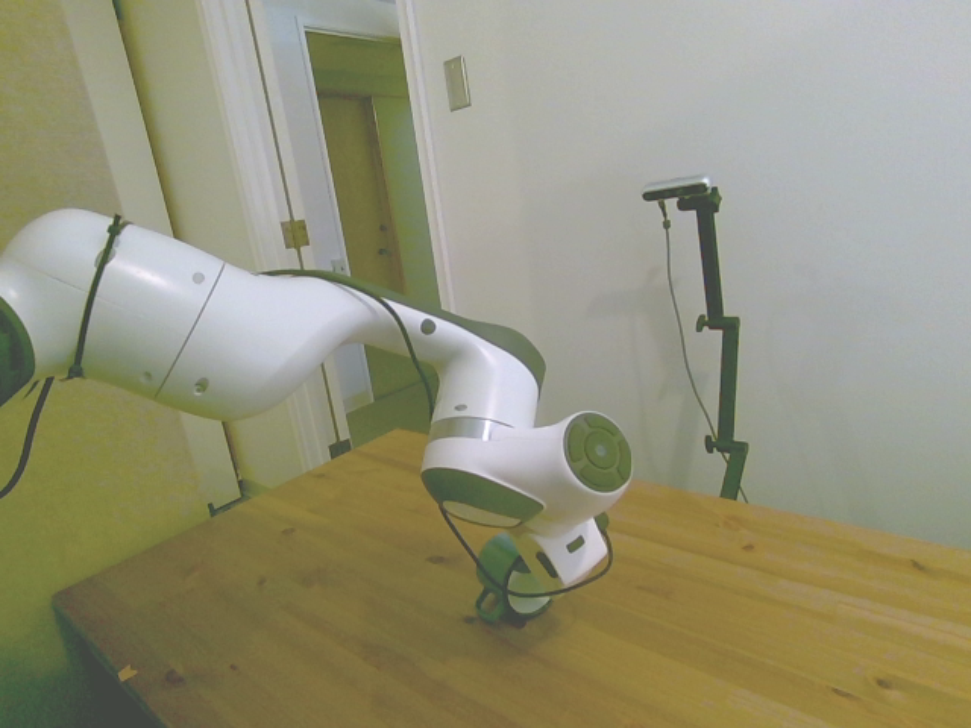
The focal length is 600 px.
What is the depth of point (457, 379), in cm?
53.9
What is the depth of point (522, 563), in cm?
71.1
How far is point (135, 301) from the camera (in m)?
0.36
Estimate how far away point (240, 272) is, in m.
0.41
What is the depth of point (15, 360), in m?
0.32
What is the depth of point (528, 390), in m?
0.54
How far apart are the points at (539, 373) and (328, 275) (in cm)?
21.4
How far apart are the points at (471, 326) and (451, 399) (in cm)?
7.0
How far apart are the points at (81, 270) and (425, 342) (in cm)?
25.8
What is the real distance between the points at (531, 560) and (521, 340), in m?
0.27
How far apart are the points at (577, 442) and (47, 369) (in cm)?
36.4
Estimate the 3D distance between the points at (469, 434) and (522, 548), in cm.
23.2
